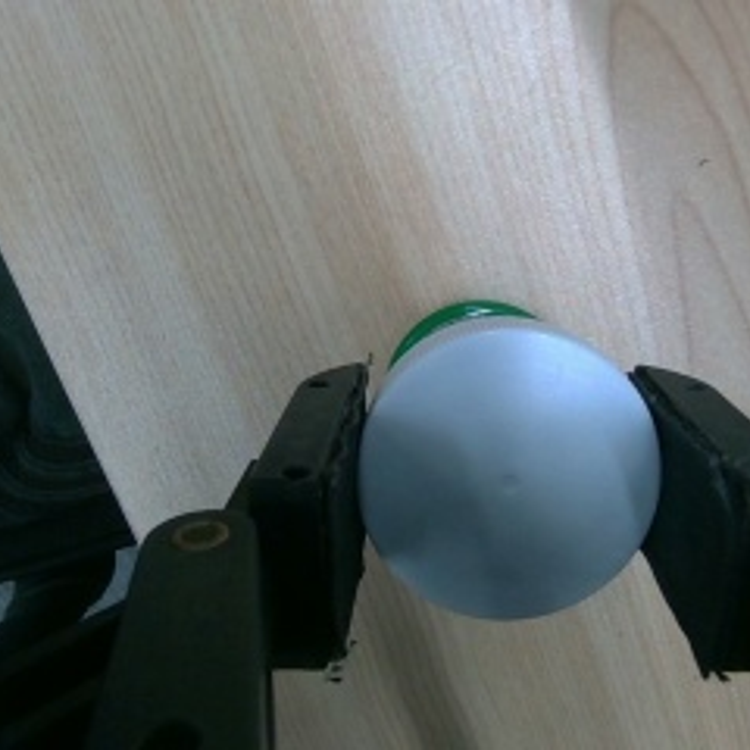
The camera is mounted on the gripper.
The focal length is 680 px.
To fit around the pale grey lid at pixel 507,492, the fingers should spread 37 millimetres.
